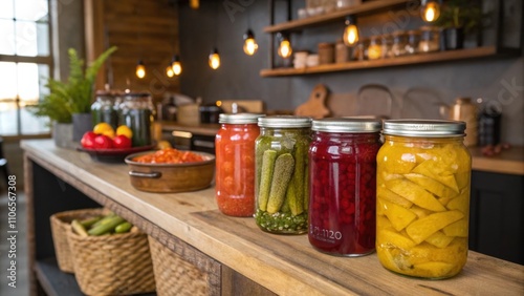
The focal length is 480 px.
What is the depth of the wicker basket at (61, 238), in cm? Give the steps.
Edge pixels: (94, 208), (62, 271)
Physical span ≈ 30.9 cm
Span in the image = √((94 - 62)² + (271 - 208)²) = 71 px
Depth = focal length · physical span / span in the image = 480 · 30.9 / 71 = 208.9 cm
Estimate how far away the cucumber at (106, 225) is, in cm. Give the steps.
Edge pixels: (90, 235), (120, 216)
Physical span ≈ 12.8 cm
Span in the image = √((120 - 90)² + (235 - 216)²) = 36 px
Depth = focal length · physical span / span in the image = 480 · 12.8 / 36 = 170.7 cm
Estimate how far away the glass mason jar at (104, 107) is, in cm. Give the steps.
Edge pixels: (112, 93), (112, 126)
Physical span ≈ 15.8 cm
Span in the image = 126 - 93 = 33 px
Depth = focal length · physical span / span in the image = 480 · 15.8 / 33 = 229.8 cm
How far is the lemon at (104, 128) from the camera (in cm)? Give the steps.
Edge pixels: (92, 131), (112, 128)
Physical span ≈ 8.9 cm
Span in the image = √((112 - 92)² + (131 - 128)²) = 20 px
Depth = focal length · physical span / span in the image = 480 · 8.9 / 20 = 213.6 cm
